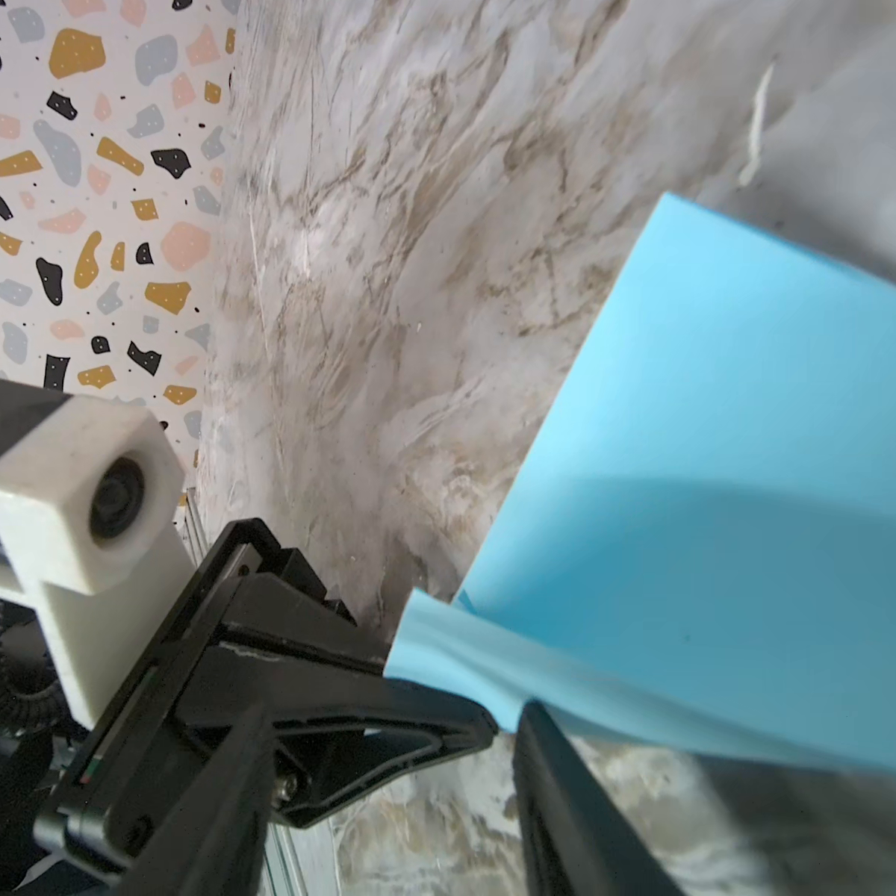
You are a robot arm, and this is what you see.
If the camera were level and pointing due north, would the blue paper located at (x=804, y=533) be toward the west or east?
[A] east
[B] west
A
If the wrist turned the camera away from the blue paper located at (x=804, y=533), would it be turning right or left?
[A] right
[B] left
B
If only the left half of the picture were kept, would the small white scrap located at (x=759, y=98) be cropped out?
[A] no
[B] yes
B
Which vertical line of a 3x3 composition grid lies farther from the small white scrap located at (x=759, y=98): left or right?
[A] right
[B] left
B
